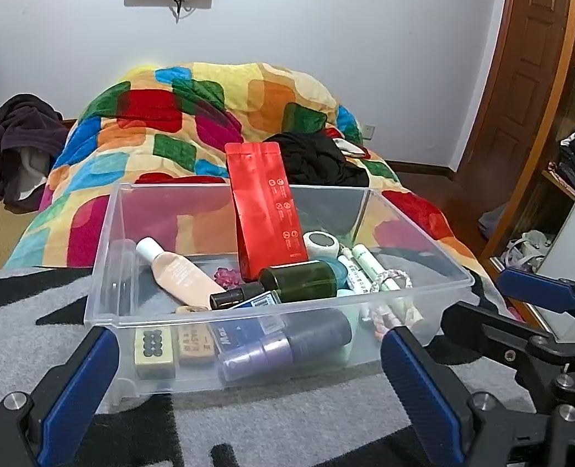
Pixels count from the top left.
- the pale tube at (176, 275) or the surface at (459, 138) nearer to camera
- The pale tube at (176, 275).
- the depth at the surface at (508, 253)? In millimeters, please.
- 1374 millimeters.
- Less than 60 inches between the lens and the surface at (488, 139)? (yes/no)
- No.
